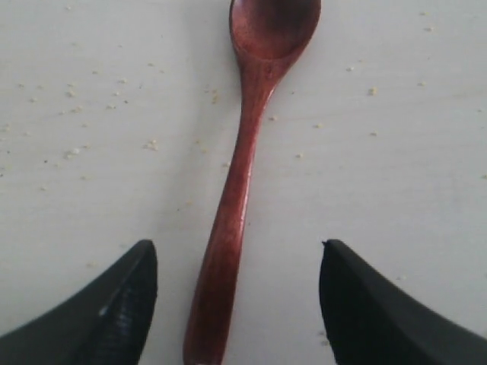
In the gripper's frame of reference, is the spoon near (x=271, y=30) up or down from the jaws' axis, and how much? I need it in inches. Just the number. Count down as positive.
-3
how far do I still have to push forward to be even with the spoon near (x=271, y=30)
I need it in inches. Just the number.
4
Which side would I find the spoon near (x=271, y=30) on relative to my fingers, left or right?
right
